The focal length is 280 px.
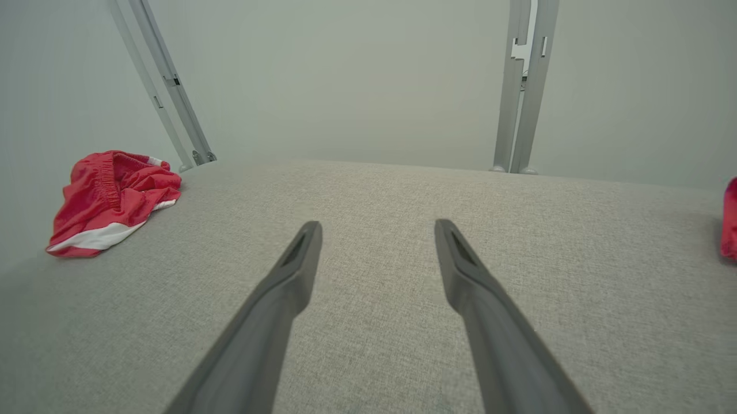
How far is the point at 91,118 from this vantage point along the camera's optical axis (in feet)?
2.251

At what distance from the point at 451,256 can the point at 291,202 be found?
11.86 inches

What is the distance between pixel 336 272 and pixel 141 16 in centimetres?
103.5

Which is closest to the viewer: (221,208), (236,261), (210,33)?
(236,261)

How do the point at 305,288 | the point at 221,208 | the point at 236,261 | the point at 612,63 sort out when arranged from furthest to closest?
the point at 612,63, the point at 221,208, the point at 236,261, the point at 305,288

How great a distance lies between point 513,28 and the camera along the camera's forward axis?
0.518 meters

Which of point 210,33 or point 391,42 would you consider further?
point 210,33

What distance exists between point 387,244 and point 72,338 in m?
0.291

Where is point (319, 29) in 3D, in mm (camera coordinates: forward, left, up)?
(660, 113, 414)

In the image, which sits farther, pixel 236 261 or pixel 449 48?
pixel 449 48

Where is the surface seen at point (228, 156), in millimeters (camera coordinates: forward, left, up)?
(1032, 509, 179)

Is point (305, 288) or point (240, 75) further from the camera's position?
point (240, 75)

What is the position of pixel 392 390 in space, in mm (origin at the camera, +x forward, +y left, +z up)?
(165, -15, -109)

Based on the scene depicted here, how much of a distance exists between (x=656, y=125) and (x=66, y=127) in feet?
4.141

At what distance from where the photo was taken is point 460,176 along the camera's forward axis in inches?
15.45

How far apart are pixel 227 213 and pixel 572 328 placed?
0.367 meters

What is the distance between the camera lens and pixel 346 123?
0.767 metres

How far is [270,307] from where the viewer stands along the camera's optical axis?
0.236 ft

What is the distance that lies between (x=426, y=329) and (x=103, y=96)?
95.8cm

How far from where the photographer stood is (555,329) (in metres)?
0.180

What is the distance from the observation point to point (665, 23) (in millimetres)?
427

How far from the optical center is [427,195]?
0.339 m

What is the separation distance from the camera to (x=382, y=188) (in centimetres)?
36.9
